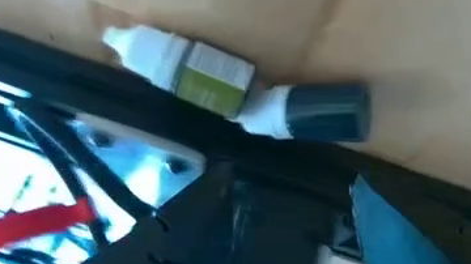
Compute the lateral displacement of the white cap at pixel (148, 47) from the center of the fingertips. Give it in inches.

1.8 inches left

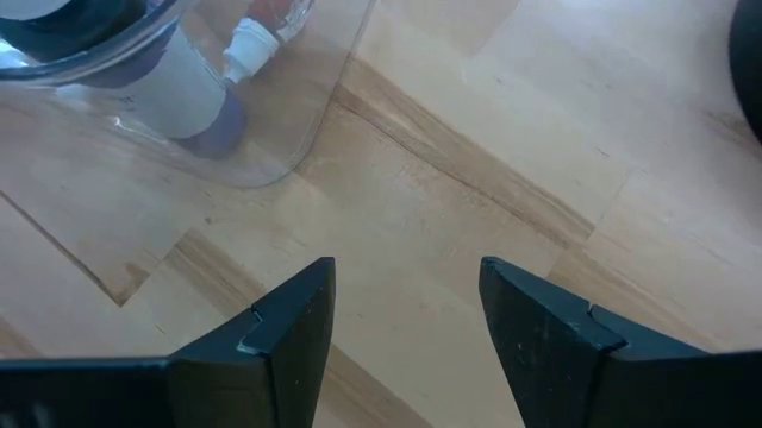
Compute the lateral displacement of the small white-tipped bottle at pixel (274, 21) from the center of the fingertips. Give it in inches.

2.4 inches left

